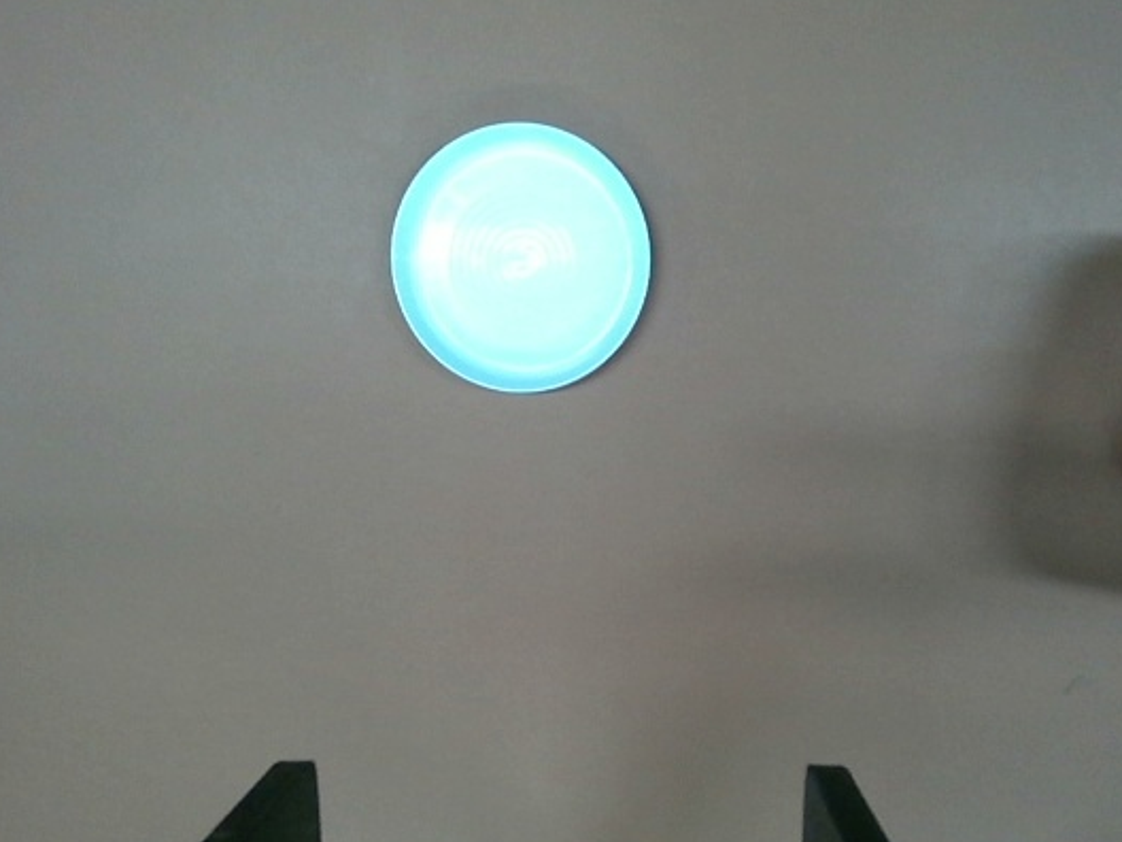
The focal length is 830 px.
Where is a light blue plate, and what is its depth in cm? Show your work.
Pixel: (523, 262)
Opposite edges: (520, 124), (520, 392)
Span in pixels = 392 - 124 = 268 px
Actual span: about 18.5 cm
Distance from the camera = focal length * actual span / span in pixels = 830 * 18.5 / 268 = 57.3 cm
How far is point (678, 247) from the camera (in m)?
0.59
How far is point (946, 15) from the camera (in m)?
0.55
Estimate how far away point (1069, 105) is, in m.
0.56
